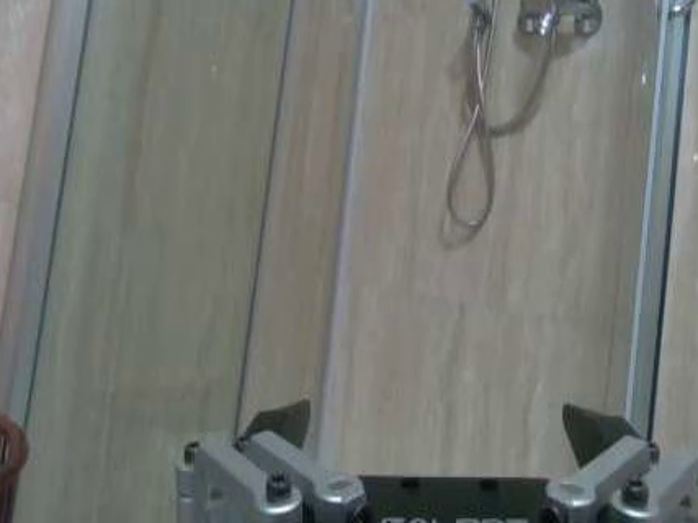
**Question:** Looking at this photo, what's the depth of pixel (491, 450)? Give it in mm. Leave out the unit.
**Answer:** 1285

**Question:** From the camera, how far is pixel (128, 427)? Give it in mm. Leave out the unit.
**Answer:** 735

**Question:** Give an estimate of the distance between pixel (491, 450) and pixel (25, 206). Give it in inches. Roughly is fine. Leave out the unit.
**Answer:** 40

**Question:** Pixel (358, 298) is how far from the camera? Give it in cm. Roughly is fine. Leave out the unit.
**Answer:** 147

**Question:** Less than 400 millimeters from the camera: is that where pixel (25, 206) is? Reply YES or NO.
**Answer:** NO

